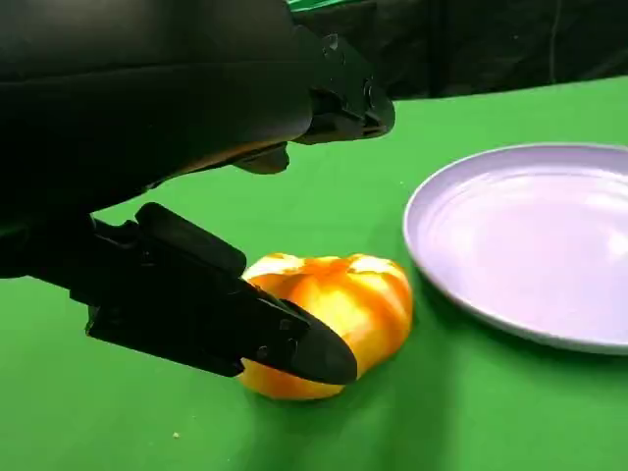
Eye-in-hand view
Question: Using depth, how far is the surface at [106, 347] from the surface at [559, 421]?
Answer: ~25.9 centimetres.

Question: Say which is more distant from the camera: the surface at [440, 287] or the surface at [106, 347].
Answer: The surface at [106, 347].

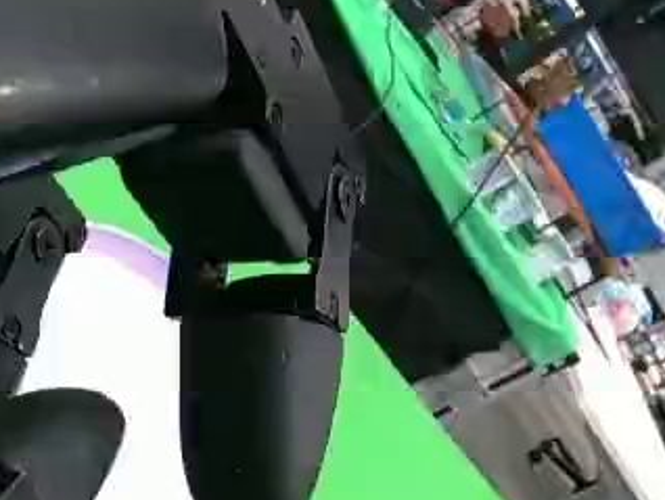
Question: Using depth, how far is the surface at [118, 235] from the surface at [571, 287]?
Answer: ~99.3 centimetres.

Question: Say which is more distant from the camera: the surface at [118, 235] or the surface at [335, 26].
Answer: The surface at [335, 26].

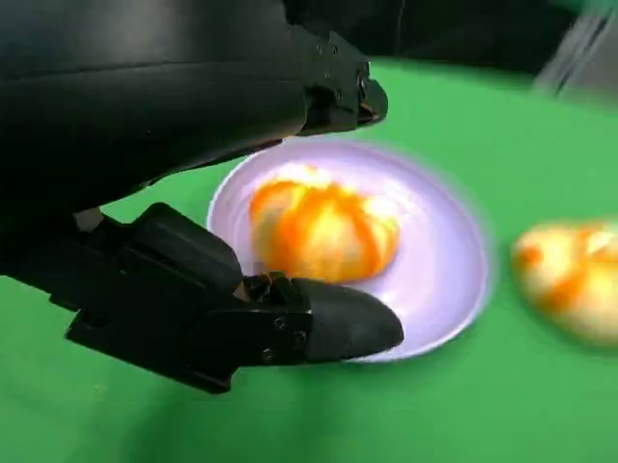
Question: Using depth, how far is the surface at [405, 345] from the surface at [447, 71]?
Answer: ~42.9 centimetres.

Question: Say which is more distant from the camera: the surface at [429, 18] or the surface at [552, 100].
Answer: The surface at [429, 18].

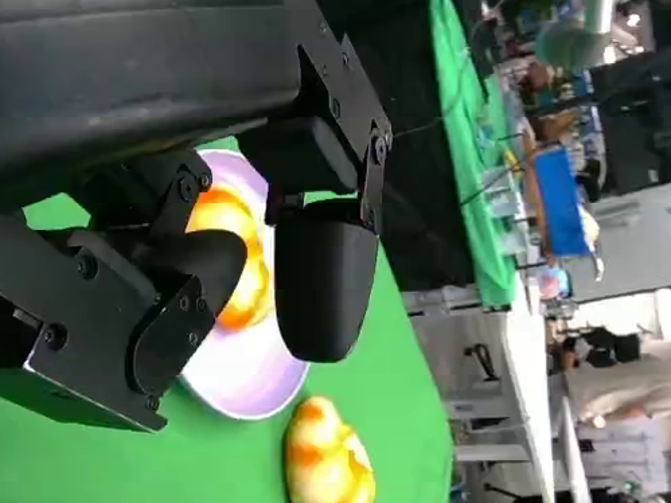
Question: Using depth, how far is the surface at [490, 121] from the surface at [601, 210]?
Answer: ~59.5 centimetres.

Question: Say which is more distant from the camera: the surface at [547, 162] or the surface at [604, 227].
Answer: The surface at [604, 227].

